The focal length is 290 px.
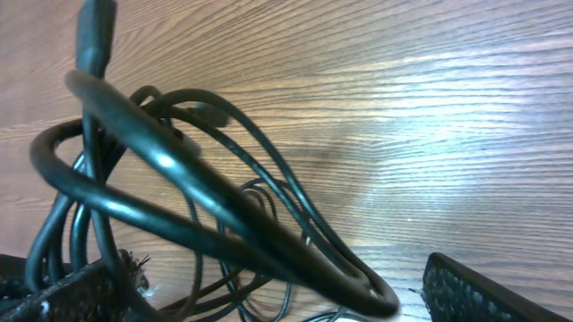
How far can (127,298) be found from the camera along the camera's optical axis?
85 millimetres

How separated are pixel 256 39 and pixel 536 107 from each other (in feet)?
0.89

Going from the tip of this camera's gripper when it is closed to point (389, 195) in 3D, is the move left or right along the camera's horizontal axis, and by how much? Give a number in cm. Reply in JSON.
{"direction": "right", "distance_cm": 9.2}

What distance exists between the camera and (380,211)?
25.7 centimetres

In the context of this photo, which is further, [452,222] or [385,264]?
[385,264]

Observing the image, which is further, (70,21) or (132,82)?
(70,21)

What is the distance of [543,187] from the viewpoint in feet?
0.67

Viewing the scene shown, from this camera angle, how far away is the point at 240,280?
327mm

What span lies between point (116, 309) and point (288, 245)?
5.7cm

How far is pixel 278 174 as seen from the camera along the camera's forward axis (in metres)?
0.31

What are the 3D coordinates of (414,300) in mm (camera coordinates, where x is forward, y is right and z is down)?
(240, 108, 117)

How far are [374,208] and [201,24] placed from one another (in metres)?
0.32

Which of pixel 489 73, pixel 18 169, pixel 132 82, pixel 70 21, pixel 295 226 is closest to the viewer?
pixel 489 73

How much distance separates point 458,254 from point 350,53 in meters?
0.20

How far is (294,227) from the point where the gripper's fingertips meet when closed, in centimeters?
20.9

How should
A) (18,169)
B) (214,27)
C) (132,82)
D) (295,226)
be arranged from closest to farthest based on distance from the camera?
(295,226) < (214,27) < (132,82) < (18,169)

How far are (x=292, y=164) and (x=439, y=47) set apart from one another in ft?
0.55

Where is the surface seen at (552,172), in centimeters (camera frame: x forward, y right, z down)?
(20.1, 18.8, 0.9)

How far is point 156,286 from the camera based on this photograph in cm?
39.9

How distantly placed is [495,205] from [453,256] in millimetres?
50

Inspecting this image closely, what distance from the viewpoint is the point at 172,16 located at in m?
0.41

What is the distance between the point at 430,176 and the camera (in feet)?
0.79

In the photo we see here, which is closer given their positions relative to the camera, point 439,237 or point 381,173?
point 439,237

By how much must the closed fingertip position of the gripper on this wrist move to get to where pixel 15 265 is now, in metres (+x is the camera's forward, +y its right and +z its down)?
(0.011, -0.098, 0.004)

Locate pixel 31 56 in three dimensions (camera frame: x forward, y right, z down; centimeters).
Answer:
(65.5, -57.4, -23.4)

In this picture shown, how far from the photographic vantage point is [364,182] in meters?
0.27

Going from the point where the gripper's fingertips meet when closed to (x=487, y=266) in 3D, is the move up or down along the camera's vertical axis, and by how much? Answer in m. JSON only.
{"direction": "down", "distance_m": 0.046}
